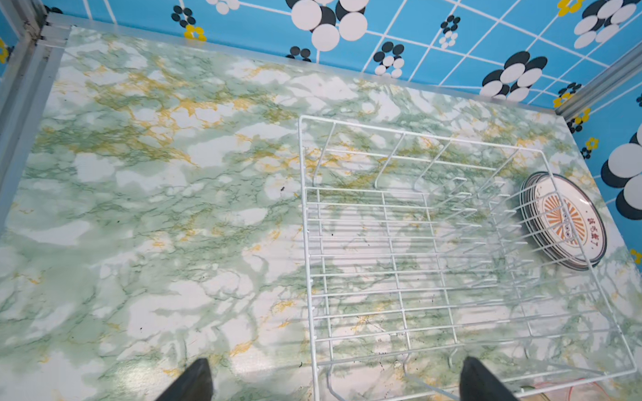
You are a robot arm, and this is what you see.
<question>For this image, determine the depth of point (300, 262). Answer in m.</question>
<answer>About 0.447 m.</answer>
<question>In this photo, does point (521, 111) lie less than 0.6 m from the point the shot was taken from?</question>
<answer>no</answer>
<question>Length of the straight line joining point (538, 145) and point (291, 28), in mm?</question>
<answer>About 628 mm apart.</answer>
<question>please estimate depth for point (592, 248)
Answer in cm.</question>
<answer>The depth is 58.2 cm.</answer>
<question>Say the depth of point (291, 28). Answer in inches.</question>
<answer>Around 22.8 in.</answer>
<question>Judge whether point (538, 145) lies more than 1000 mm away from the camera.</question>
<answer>no</answer>
